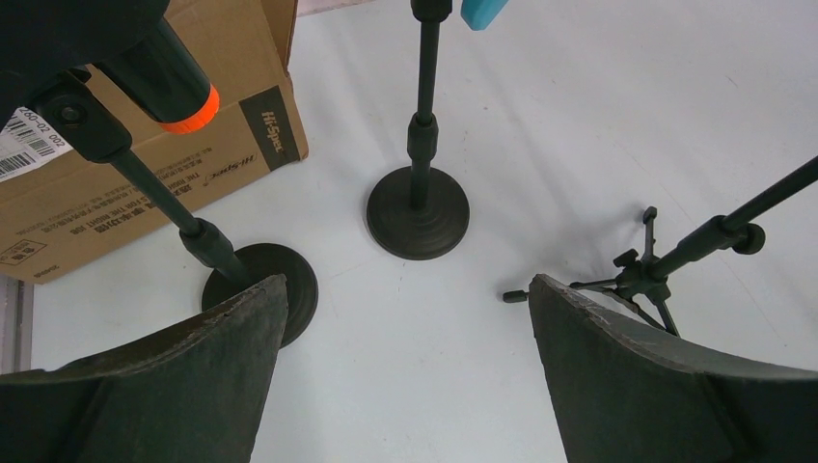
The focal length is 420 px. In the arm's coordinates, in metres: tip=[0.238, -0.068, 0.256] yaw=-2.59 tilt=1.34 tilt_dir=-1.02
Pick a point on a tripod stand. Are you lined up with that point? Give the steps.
Tripod stand: at (728, 231)
Spot straight below the gripper: (410, 379)
Gap right in the image ≈ 0.208 m
Gap up in the image ≈ 0.069 m
Image right, in the arm's axes = (cos(yaw), sin(yaw)) = (cos(-2.59), sin(-2.59)) = (-0.852, -0.524)
Image up, in the arm's axes = (-sin(yaw), cos(yaw)) = (0.524, -0.852)
Move = gap right · image right + gap up · image up = 0.208 · (-0.852, -0.524) + 0.069 · (0.524, -0.852) = (-0.141, -0.168) m
Target = tip + move = (0.238, -0.068) + (-0.141, -0.168) = (0.097, -0.236) m
Length of the move = √((-0.141)² + (-0.168)²) = 0.219 m
Lined up (within 0.02 m)? 0.219 ≥ 0.02, so no
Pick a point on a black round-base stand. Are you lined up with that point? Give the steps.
Black round-base stand: at (268, 259)
Spot straight below the gripper: (410, 379)
Gap right in the image ≈ -0.138 m
Gap up in the image ≈ 0.110 m
Image right, in the arm's axes = (cos(yaw), sin(yaw)) = (cos(-2.59), sin(-2.59)) = (-0.852, -0.524)
Image up, in the arm's axes = (-sin(yaw), cos(yaw)) = (0.524, -0.852)
Move = gap right · image right + gap up · image up = -0.138 · (-0.852, -0.524) + 0.110 · (0.524, -0.852) = (0.175, -0.021) m
Target = tip + move = (0.238, -0.068) + (0.175, -0.021) = (0.413, -0.089) m
Length of the move = √(0.175² + (-0.021)²) = 0.176 m
Lined up (within 0.02 m)? 0.176 ≥ 0.02, so no
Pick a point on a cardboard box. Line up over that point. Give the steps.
Cardboard box: at (75, 212)
Spot straight below the gripper: (410, 379)
Gap right in the image ≈ -0.285 m
Gap up in the image ≈ 0.123 m
Image right, in the arm's axes = (cos(yaw), sin(yaw)) = (cos(-2.59), sin(-2.59)) = (-0.852, -0.524)
Image up, in the arm's axes = (-sin(yaw), cos(yaw)) = (0.524, -0.852)
Move = gap right · image right + gap up · image up = -0.285 · (-0.852, -0.524) + 0.123 · (0.524, -0.852) = (0.307, 0.045) m
Target = tip + move = (0.238, -0.068) + (0.307, 0.045) = (0.545, -0.023) m
Length of the move = √(0.307² + 0.045²) = 0.310 m
Lined up already (within 0.02 m)? 0.310 ≥ 0.02, so no
